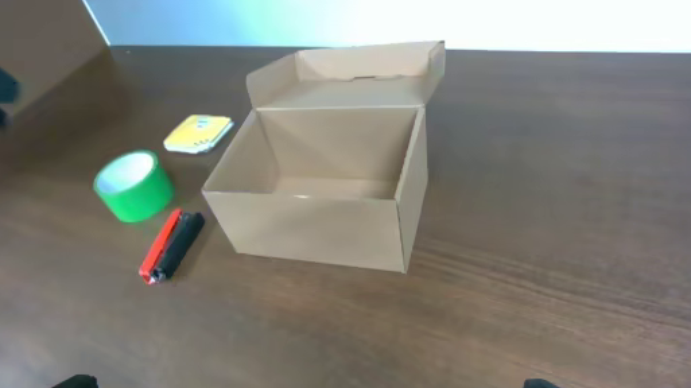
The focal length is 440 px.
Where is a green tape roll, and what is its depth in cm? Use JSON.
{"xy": [134, 189], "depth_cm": 54.9}
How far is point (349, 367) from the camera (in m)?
0.38
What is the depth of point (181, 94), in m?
0.80
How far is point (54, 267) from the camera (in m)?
0.56
